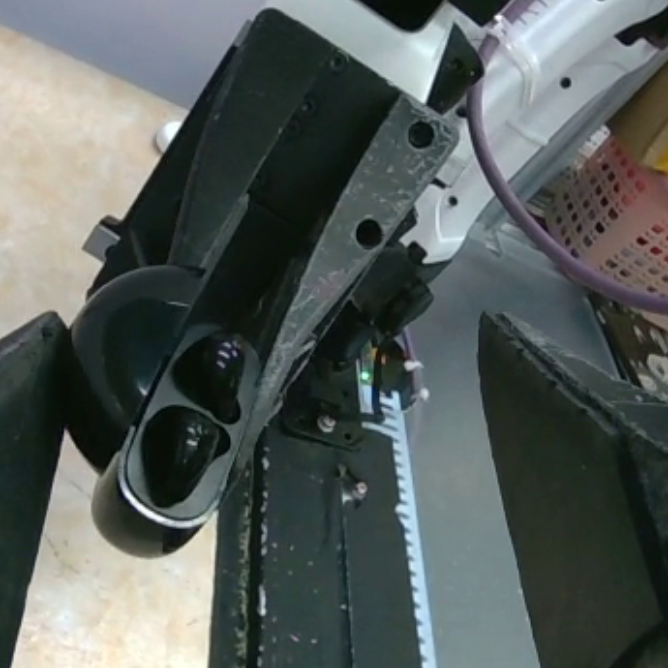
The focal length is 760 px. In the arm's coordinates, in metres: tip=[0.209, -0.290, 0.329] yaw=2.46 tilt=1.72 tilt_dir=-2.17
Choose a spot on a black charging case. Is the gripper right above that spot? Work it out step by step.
Black charging case: at (169, 446)
Going straight down, the gripper lands at: (253, 363)
Error right in the image ≈ -0.015 m
Error up in the image ≈ -0.024 m
Image right, in the arm's axes = (cos(yaw), sin(yaw)) = (cos(2.46), sin(2.46)) = (-0.777, 0.630)
Image up, in the arm's axes = (-sin(yaw), cos(yaw)) = (-0.630, -0.777)
Move = error right × image right + error up × image up = -0.015 × (-0.777, 0.630) + (-0.024) × (-0.630, -0.777) = (0.027, 0.009) m
Goal = tip + move = (0.209, -0.290) + (0.027, 0.009) = (0.236, -0.281) m
Length of the move = √(0.027² + 0.009²) = 0.028 m
Lined up (within 0.02 m)? 0.028 ≥ 0.02, so no
